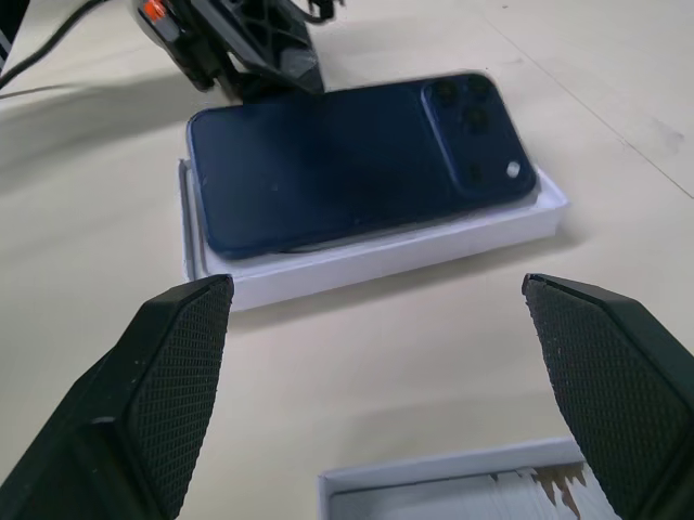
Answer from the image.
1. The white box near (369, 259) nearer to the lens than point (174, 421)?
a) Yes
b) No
b
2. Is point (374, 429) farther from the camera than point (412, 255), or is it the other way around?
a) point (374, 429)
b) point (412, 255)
b
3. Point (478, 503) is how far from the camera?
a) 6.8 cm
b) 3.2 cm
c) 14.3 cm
c
